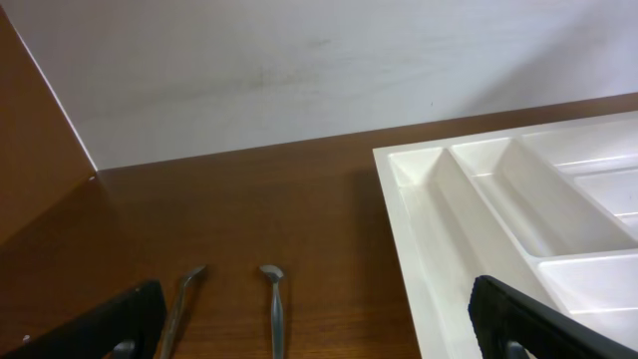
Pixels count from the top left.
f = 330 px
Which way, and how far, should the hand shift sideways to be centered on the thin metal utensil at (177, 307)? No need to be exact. The sideways correction needed to align the end effector with the thin metal utensil at (177, 307) is 139 millimeters to the left.
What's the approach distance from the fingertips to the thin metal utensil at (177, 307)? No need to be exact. To be level with the thin metal utensil at (177, 307), the gripper must still advance 157 millimeters.
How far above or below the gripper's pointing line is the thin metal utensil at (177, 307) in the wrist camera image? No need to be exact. According to the wrist camera, the thin metal utensil at (177, 307) sits relative to the claw's center line at 179 millimeters down.
